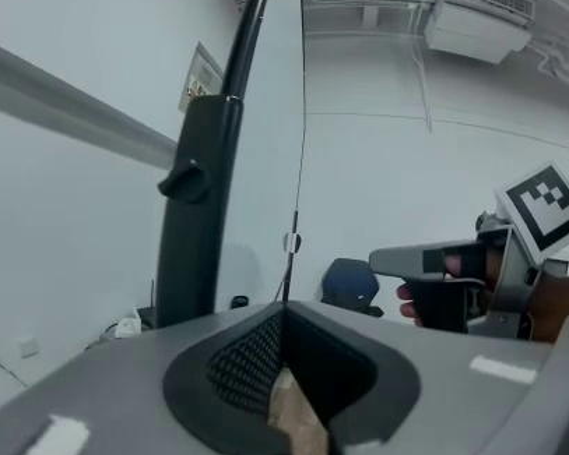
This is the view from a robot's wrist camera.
From the camera, how far is pixel (139,176) (m)? Format: JSON
Answer:
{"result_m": 1.06}
From the camera, how far is pixel (344,300) (m)? Format: JSON
Answer:
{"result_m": 1.54}
Farther one, pixel (316,67) or pixel (146,260)? Format: JSON
Answer:
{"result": "pixel (316,67)"}
